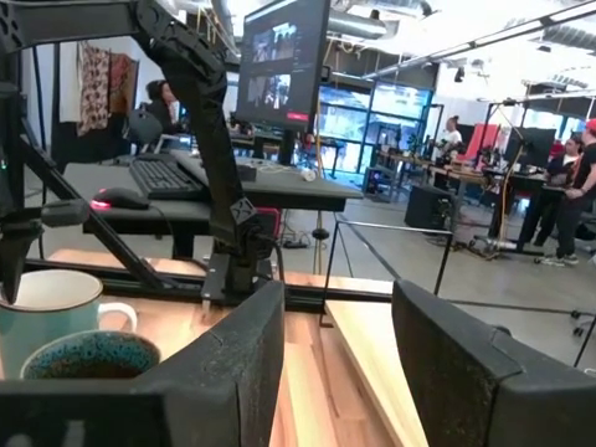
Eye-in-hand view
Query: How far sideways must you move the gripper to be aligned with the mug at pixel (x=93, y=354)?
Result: 19.8 centimetres to the left
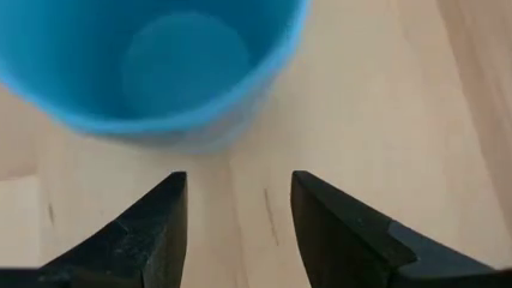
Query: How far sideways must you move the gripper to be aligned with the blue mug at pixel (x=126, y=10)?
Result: 4.6 centimetres to the left
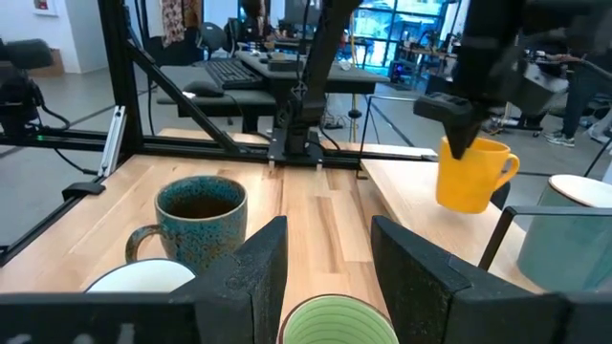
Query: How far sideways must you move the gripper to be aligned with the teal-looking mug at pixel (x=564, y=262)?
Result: 27.7 centimetres to the right
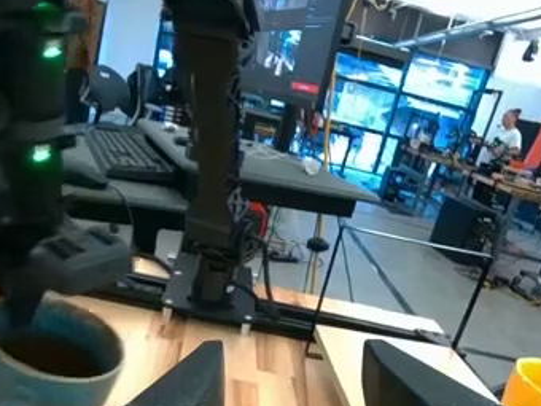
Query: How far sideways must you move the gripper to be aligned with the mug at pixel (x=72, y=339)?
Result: 13.7 centimetres to the left
